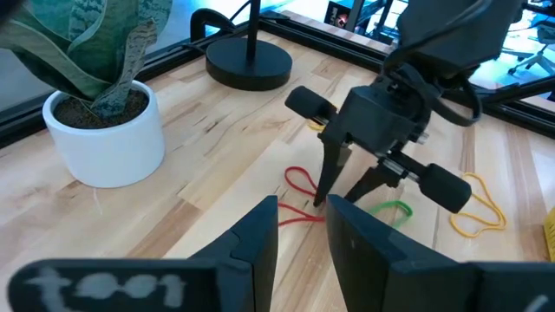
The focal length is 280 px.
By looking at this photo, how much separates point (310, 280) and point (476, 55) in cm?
21.4

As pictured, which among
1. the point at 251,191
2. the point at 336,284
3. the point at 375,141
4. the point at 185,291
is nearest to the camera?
the point at 185,291

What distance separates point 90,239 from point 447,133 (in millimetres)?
511

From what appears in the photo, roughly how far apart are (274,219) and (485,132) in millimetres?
545

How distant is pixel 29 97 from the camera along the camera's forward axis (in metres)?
0.342

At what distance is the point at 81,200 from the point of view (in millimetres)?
274

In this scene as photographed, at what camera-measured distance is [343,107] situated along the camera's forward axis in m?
0.230

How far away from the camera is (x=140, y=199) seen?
28.5 cm

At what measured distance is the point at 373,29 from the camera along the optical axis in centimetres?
276.0

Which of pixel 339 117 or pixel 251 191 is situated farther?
pixel 251 191

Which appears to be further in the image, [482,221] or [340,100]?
[340,100]

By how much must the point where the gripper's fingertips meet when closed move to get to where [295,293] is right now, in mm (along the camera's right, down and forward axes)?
(4, 98, 134)

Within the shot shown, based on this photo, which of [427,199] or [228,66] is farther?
[228,66]

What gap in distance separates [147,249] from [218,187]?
0.094 meters

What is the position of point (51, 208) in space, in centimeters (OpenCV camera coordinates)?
(-21.6, 4.7, 26.3)

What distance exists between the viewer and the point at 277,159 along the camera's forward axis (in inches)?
14.14

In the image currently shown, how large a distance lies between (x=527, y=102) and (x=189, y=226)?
668 millimetres

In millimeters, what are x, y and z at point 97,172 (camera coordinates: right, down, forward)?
(-177, 13, 271)

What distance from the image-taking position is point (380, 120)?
0.699 feet

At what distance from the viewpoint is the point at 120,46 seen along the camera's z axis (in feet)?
0.701

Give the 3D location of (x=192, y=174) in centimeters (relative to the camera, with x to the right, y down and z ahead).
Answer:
(-9.9, 1.8, 31.9)

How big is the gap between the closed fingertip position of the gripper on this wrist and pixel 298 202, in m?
0.208

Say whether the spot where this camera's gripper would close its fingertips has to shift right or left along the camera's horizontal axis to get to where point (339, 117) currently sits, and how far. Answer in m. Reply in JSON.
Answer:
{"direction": "right", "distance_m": 0.040}

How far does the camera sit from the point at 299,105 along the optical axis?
28.6cm

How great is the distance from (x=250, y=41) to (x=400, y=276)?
48.5cm

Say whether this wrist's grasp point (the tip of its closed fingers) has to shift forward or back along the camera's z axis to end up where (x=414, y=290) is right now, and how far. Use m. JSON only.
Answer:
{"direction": "back", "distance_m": 0.058}

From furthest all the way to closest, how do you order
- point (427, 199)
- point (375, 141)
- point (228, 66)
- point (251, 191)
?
1. point (228, 66)
2. point (427, 199)
3. point (251, 191)
4. point (375, 141)
